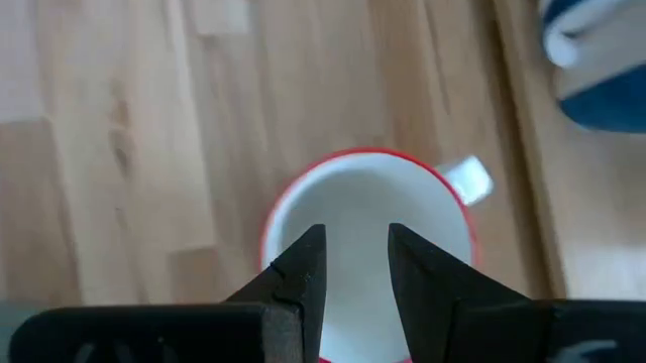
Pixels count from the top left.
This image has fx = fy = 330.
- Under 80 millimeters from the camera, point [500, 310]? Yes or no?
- Yes.
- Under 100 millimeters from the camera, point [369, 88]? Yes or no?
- No.
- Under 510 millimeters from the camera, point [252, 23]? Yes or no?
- Yes.
